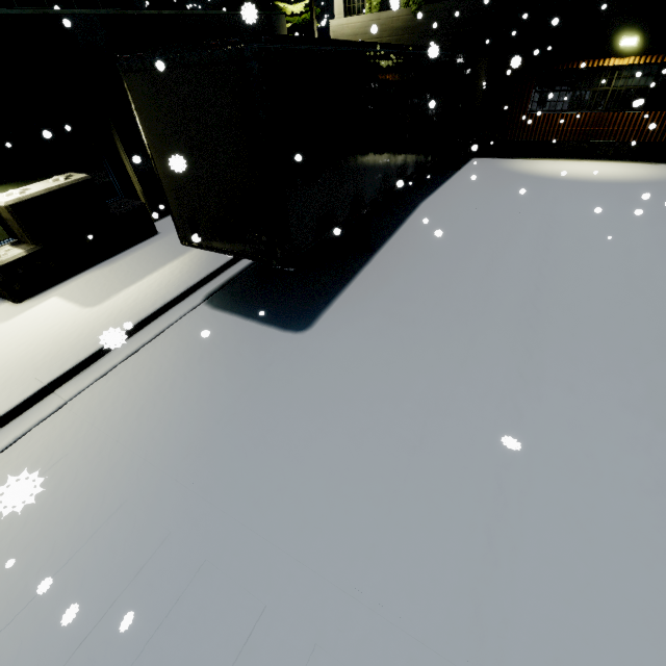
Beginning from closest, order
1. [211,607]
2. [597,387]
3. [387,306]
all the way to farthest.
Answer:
[211,607] < [597,387] < [387,306]

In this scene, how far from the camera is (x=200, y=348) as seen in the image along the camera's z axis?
628 centimetres

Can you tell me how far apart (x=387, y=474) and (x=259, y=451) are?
1.73 meters

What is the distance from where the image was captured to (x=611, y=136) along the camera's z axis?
45.1 ft

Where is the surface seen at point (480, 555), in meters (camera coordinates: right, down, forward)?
(1.51, 2.27, 3.41)

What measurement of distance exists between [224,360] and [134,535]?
9.28ft

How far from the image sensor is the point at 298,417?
16.0 ft

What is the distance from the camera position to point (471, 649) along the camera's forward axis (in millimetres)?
2891

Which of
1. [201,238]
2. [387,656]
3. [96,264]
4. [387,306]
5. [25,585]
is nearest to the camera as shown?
[387,656]

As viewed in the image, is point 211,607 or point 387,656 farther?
point 211,607

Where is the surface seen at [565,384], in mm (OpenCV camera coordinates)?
(3421, 758, 4898)

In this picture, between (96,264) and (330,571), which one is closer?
(330,571)

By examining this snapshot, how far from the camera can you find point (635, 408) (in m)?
4.50

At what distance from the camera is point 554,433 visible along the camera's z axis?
4.33m

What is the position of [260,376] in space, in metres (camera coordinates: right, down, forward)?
(-1.21, 0.72, 5.58)

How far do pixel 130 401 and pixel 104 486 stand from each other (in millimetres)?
1444

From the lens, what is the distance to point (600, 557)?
3.31m

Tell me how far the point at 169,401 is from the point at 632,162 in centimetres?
1914

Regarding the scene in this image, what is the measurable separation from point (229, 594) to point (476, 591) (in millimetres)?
2422

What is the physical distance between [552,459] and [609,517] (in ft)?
2.38

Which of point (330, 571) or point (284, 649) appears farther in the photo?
point (330, 571)

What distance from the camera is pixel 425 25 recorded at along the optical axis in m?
14.3

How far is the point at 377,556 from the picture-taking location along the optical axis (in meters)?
3.48
